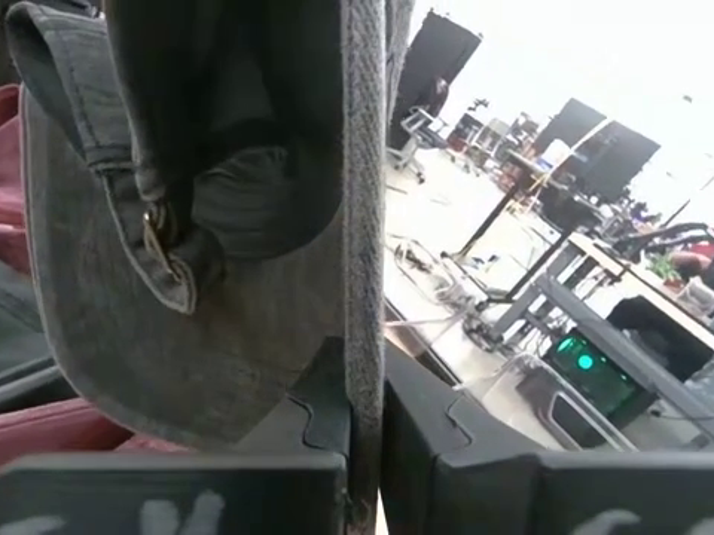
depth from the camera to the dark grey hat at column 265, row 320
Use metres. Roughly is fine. Estimated at 0.14 m.
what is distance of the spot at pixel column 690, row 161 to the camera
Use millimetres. Estimated at 3331 mm.
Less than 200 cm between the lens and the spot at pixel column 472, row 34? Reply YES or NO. NO.
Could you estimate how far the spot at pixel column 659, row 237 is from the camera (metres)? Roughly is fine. Looks like 3.06 m.
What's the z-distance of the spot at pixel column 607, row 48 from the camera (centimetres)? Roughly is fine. Roughly 367 cm.
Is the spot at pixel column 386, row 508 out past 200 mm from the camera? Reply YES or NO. NO.
